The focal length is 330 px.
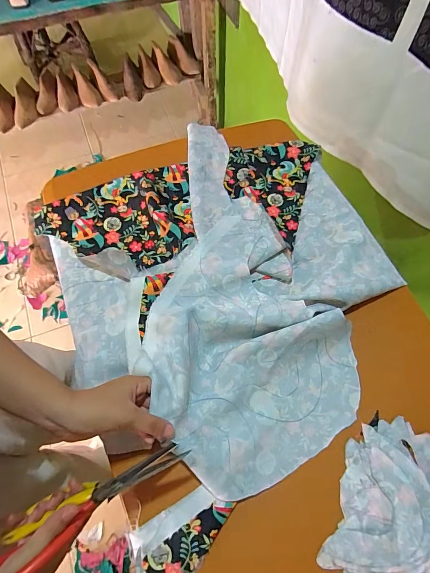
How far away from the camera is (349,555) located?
0.352 meters

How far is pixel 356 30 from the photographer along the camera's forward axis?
545 millimetres

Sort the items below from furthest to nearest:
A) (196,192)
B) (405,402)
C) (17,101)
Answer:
(17,101)
(196,192)
(405,402)

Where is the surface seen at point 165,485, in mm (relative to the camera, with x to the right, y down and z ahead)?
(-61, 244, 390)

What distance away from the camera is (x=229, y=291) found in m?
0.470

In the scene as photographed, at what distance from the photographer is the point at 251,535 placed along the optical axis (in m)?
0.410

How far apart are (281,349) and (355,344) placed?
5.30 inches

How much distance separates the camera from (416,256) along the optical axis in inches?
27.71

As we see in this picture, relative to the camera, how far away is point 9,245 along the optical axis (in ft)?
4.432

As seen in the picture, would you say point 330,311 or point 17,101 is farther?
point 17,101

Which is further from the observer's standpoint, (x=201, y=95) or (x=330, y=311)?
(x=201, y=95)

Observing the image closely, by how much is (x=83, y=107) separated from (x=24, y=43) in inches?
22.12

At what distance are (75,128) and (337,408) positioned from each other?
164.0 cm

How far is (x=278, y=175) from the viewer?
1.914ft

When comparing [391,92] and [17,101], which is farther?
[17,101]

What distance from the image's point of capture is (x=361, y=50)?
55.7 centimetres

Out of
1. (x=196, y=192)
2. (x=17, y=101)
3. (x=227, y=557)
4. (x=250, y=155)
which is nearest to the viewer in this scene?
(x=227, y=557)

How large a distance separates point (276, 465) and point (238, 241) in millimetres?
318

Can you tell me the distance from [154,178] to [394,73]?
42.6 centimetres

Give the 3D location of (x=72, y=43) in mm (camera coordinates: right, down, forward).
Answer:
(-667, -1143, 1633)

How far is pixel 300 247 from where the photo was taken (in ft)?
1.722

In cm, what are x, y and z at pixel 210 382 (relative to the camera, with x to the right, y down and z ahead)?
(-0.5, 12.8, 42.6)

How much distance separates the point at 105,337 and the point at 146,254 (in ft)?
0.483
